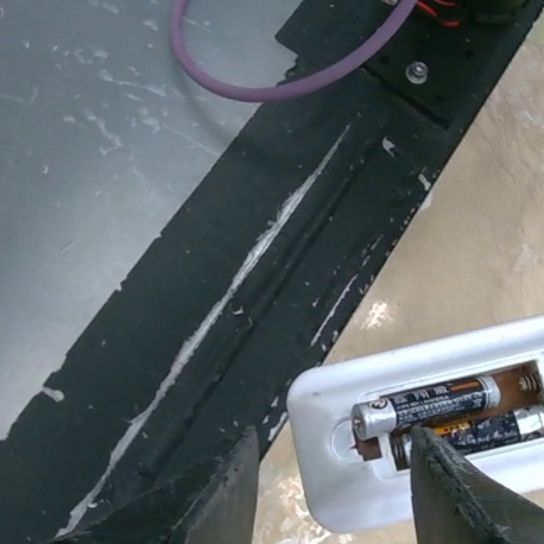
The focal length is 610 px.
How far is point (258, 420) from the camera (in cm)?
31.3
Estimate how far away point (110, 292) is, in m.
0.307
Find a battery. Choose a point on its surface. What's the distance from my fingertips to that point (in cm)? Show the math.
Where the fingertips would meet: at (334, 442), depth ≈ 14.8 cm
Battery: at (459, 396), depth ≈ 16.8 cm
Forward = object depth − fingertip depth = 16.8 − 14.8 = 2.0 cm
Right of the fingertips ≈ 3.5 cm
Down from the fingertips ≈ -0.9 cm
Total distance = √(forward² + right² + down²) = √(2.0² + 3.5² + (-0.9)²) = 4.1 cm
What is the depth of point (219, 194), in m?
0.330
